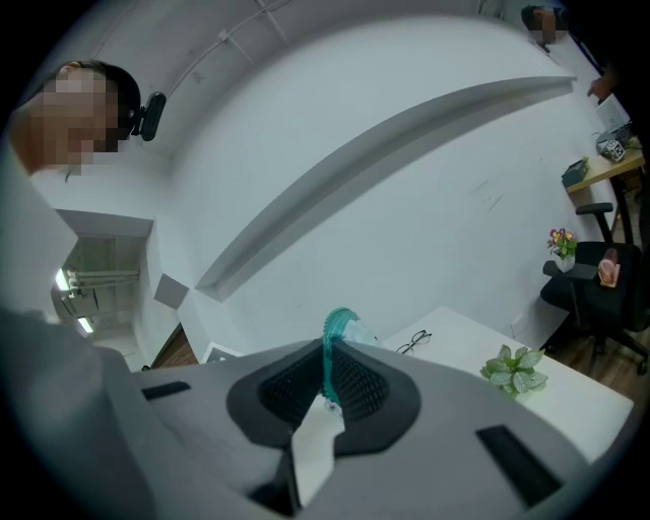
How far does the camera sit from the spot at x=456, y=251 (cm)?
Estimated at 53.8 cm.
Find the distance between the spot at x=263, y=342 and the camera. Give it in cm.
83.6 cm.
What's the camera's distance to the spot at x=348, y=264 (cm)?
The spot at x=348, y=264 sits about 67.6 cm away.
How far does the spot at x=233, y=342 lie from the point of view of this shot (cm)?
That's 85.6 cm.
Now determine: the spot at x=396, y=200 or the spot at x=217, y=195, which is farther from the camera?
It's the spot at x=217, y=195.
What is the distance between the camera and the spot at x=349, y=195 (cm)?
Looks like 66.9 cm.
Estimate the real-world distance between the spot at x=456, y=251 and the spot at x=263, y=342. Give it in cm.
Roughly 111.7 cm in a straight line.
